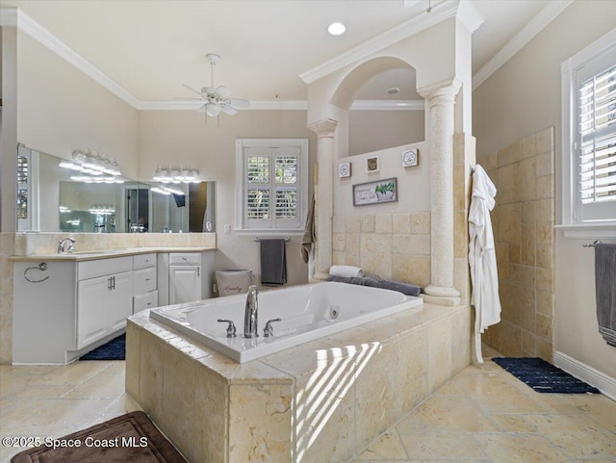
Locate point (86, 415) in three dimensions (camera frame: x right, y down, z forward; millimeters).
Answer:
(-1264, 1047, 1911)

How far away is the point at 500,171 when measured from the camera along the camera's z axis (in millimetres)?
3162

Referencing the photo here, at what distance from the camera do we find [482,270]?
8.30ft

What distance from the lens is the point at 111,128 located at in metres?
3.95

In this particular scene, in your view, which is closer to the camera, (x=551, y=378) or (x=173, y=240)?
(x=551, y=378)

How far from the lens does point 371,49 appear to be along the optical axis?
3.01m

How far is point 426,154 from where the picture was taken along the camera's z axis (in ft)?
9.00

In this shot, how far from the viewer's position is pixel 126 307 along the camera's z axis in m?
3.32

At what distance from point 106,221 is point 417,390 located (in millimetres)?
3605

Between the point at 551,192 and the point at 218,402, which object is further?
the point at 551,192

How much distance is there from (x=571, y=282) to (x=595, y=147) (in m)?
0.93

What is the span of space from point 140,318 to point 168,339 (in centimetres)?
49

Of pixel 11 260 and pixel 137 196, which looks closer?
pixel 11 260

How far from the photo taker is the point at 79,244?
11.0ft

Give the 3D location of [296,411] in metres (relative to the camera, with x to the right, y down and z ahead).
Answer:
(-0.04, 0.69, 1.28)

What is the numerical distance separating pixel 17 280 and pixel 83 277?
1.51 feet

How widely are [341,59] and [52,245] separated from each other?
3169mm

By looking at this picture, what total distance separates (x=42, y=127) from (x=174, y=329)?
2.46 meters

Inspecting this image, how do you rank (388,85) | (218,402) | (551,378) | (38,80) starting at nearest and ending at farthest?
(218,402), (551,378), (38,80), (388,85)

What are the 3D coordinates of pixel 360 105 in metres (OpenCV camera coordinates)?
(0.68, -1.63, 4.34)

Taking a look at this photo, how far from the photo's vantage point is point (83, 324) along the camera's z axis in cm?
271

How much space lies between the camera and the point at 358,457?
1.51 m

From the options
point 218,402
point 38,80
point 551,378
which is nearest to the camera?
point 218,402
